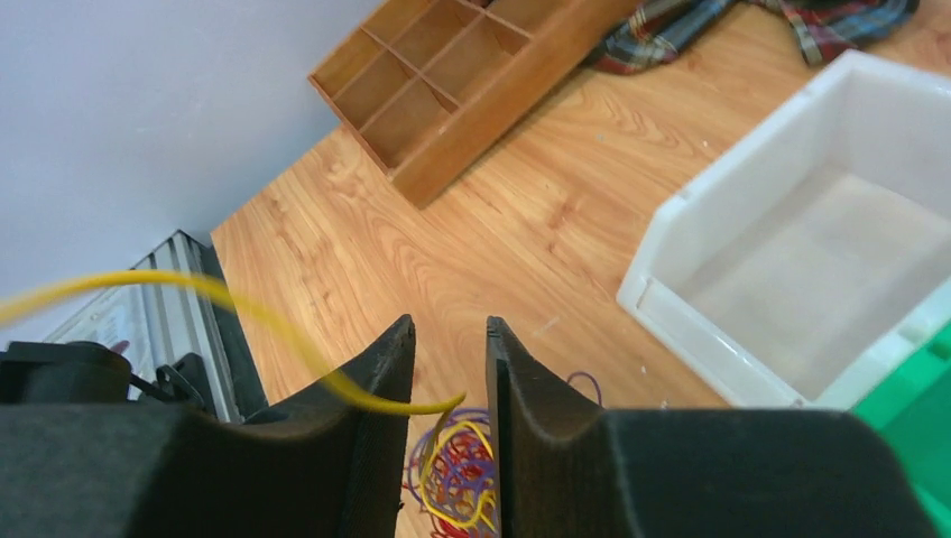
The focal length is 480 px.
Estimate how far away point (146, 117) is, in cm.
51.6
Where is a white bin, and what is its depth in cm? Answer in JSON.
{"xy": [787, 285], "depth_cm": 28.6}
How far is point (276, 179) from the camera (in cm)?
57.7
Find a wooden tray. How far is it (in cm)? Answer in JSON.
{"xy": [444, 67], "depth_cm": 46.7}
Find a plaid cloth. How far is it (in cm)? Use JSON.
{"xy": [837, 27], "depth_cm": 35.6}
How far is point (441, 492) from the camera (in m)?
0.298
